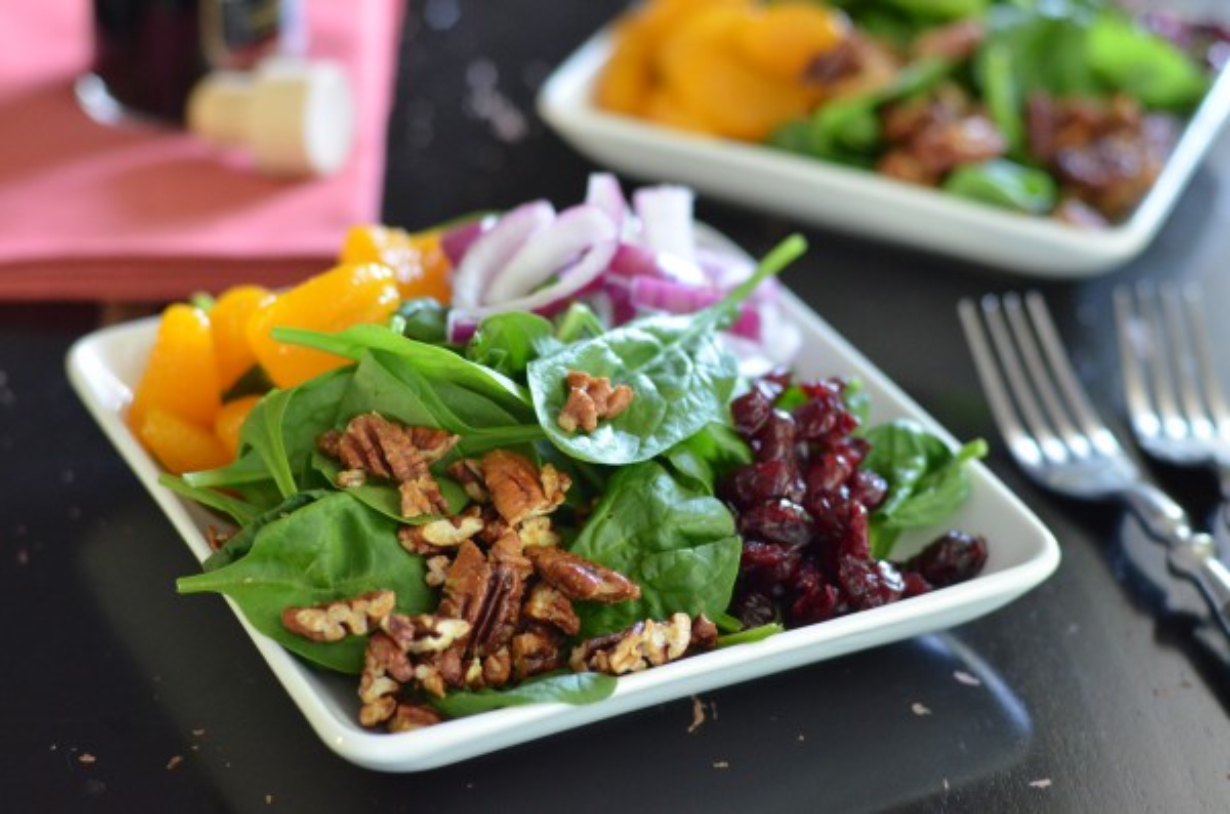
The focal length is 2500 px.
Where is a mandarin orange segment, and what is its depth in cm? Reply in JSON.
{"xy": [320, 314], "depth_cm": 58.0}
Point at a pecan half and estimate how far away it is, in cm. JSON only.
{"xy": [644, 644], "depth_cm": 52.4}
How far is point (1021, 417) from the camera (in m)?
0.674
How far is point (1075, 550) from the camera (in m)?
0.629
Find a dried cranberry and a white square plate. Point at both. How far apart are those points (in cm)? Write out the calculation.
Dried cranberry: pixel (950, 558), depth ~ 57.3 cm
White square plate: pixel (642, 689), depth ~ 51.7 cm
Offset in the image plane ~ 7.5 cm
Depth offset = 57.3 - 51.7 = 5.6 cm
Straight-line distance = sqrt(offset in the image plane**2 + depth offset**2) = sqrt(7.5**2 + 5.6**2) = 9.4 cm
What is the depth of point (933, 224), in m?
0.748
